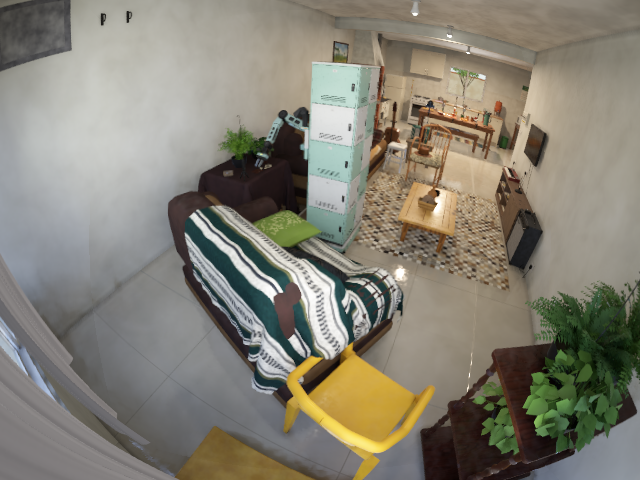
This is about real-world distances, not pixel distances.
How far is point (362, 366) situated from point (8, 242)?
2.405m

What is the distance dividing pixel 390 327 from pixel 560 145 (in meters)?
2.637

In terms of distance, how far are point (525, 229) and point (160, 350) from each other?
3.482m

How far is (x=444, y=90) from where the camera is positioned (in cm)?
764.1

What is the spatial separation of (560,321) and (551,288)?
171.4 cm

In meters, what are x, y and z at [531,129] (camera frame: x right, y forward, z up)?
(2.989, 3.195, 1.562)

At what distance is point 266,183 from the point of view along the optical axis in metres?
2.754

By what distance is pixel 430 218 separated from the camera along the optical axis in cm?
288.6

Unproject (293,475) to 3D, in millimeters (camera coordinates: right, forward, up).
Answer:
(-130, 1118, -1160)

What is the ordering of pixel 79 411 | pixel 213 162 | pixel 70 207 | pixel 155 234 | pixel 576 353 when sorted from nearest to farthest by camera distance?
pixel 576 353
pixel 79 411
pixel 70 207
pixel 155 234
pixel 213 162

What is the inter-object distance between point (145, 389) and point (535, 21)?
4.552 meters

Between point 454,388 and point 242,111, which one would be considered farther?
point 242,111

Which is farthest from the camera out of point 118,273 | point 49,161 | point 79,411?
point 118,273

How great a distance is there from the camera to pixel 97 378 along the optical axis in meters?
1.495

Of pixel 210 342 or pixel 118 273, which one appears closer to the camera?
pixel 210 342

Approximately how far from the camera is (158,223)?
2534mm

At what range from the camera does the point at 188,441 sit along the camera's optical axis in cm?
130.5

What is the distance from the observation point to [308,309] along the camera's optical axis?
118.6cm

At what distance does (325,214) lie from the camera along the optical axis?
2.549 meters

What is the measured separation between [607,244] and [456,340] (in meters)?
1.344

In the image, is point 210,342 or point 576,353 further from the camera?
point 210,342

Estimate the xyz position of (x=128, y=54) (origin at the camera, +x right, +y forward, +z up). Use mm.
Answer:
(-1478, 1608, 1432)

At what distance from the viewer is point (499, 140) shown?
7.624m
